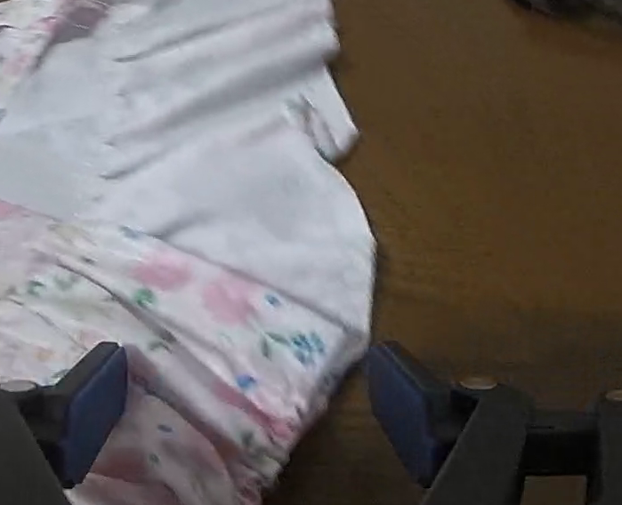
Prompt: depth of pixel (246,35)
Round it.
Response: Approximately 29cm

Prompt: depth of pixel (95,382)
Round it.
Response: Approximately 11cm

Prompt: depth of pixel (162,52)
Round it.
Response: Approximately 30cm

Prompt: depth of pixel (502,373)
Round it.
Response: Approximately 20cm

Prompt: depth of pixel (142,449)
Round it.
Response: Approximately 14cm

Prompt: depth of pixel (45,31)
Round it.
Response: Approximately 30cm

